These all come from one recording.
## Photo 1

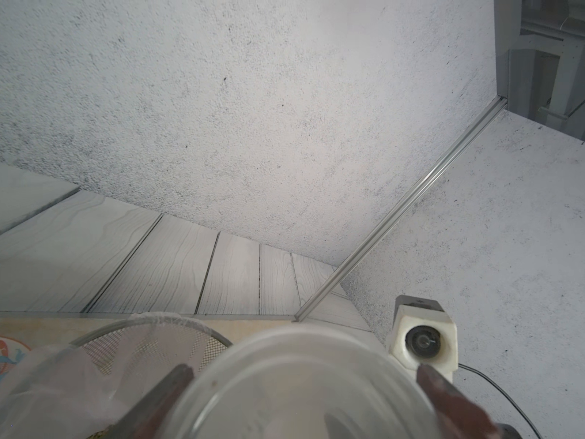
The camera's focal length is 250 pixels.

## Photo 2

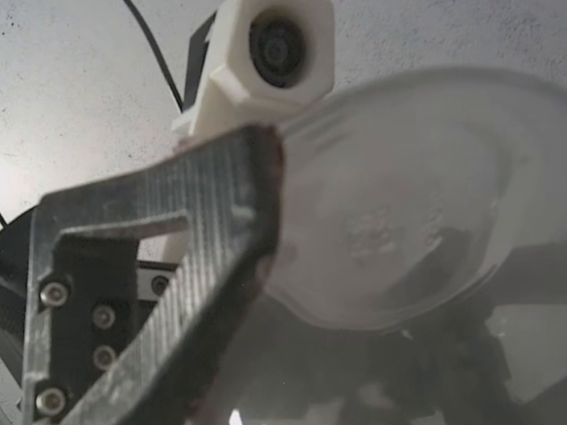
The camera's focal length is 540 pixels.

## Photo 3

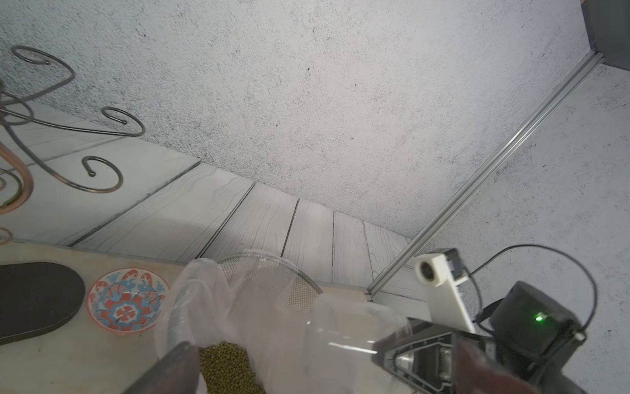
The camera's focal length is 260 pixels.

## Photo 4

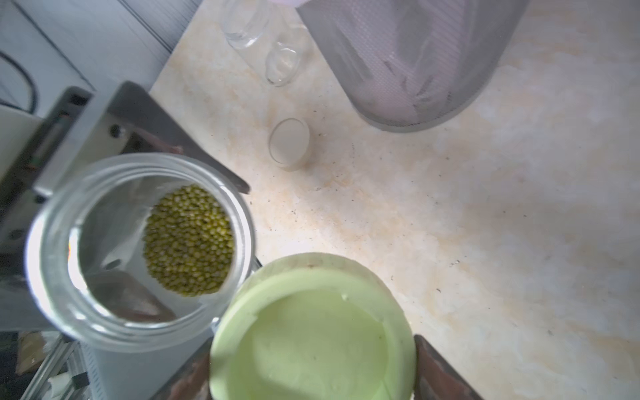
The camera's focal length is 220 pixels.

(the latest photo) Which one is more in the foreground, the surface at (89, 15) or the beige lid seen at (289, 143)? The beige lid seen at (289, 143) is nearer the lens.
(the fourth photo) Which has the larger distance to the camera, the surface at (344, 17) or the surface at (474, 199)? The surface at (474, 199) sits farther back.
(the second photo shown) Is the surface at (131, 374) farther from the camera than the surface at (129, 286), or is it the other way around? The surface at (129, 286) is further.
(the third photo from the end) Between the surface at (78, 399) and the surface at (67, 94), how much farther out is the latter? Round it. It's 0.49 m farther away.
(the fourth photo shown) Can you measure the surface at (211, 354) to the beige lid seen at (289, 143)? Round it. Close to 0.31 m.
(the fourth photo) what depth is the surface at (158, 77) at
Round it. Its depth is about 0.56 m.
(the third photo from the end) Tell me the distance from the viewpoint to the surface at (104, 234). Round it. It's about 0.10 m away.
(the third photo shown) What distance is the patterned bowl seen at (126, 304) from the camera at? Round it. I'd say 0.48 m.
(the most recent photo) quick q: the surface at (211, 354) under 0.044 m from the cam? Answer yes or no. no
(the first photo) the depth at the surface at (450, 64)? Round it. It's about 0.56 m away.
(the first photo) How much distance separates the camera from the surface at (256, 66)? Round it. I'd say 0.39 m.
